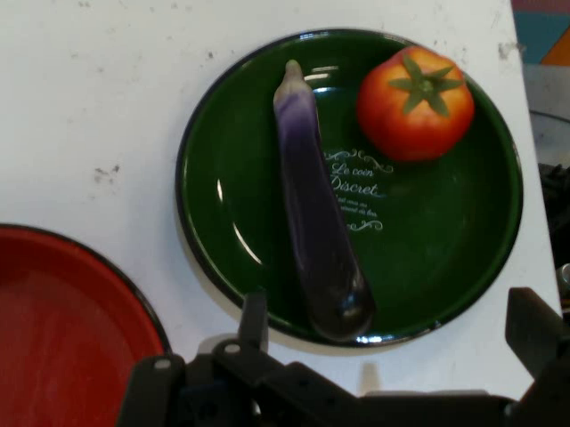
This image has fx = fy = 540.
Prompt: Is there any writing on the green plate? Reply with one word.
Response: Yes

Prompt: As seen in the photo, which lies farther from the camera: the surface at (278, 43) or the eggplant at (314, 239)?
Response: The surface at (278, 43).

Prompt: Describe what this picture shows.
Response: A robot gripper is over a white table holding a green plate with an eggplant and a tomato on it, with part of a red dish at the left.

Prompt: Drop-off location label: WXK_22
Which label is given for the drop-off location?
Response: The drop-off location label is WXK_22.

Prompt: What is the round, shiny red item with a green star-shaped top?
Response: It is a tomato.

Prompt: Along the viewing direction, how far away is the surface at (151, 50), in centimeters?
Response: About 42 cm.

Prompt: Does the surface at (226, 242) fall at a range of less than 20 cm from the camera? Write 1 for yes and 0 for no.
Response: 0

